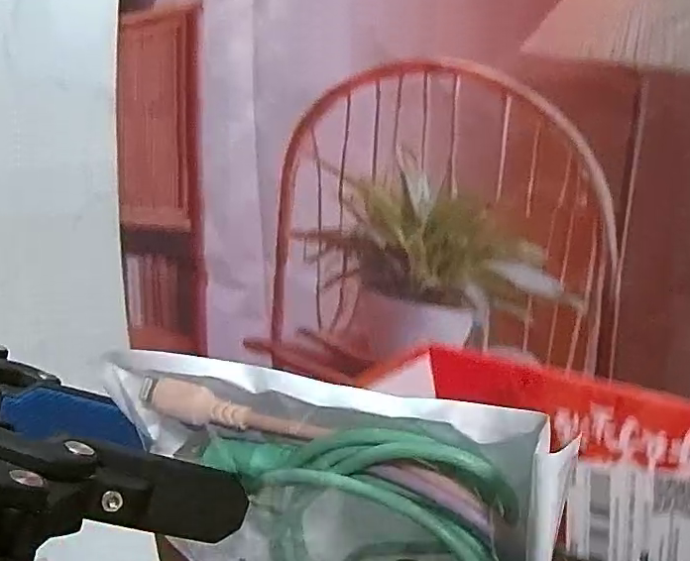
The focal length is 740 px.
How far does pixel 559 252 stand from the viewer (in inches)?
27.04

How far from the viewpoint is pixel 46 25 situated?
114.8 cm

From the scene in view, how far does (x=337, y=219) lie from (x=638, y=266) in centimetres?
34.8

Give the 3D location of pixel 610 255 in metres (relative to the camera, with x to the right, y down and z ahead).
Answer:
(0.243, -0.027, 0.655)

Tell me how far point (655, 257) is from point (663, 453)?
297 mm

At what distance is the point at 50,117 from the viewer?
1186 millimetres

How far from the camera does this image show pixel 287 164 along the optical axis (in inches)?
34.47

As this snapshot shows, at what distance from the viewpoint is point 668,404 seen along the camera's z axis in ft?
1.22

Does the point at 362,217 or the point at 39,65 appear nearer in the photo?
the point at 362,217

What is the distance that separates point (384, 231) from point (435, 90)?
16.6cm

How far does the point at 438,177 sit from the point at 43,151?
769mm

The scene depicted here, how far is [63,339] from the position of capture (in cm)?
127.8

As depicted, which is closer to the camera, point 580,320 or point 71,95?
point 580,320

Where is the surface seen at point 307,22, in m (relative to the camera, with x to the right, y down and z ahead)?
(-0.051, -0.297, 0.817)

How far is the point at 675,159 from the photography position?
59.9 cm

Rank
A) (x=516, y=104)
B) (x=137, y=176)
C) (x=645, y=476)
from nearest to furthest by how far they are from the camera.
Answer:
(x=645, y=476), (x=516, y=104), (x=137, y=176)

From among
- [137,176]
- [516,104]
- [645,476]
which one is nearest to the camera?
[645,476]

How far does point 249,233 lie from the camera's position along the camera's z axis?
3.075 ft

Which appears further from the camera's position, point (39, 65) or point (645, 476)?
point (39, 65)

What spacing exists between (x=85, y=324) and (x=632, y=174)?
0.99 meters

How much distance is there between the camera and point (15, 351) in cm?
124.3

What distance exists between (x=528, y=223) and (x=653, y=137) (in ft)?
0.50

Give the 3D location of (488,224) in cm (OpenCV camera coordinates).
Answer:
(14.1, -5.7, 72.9)
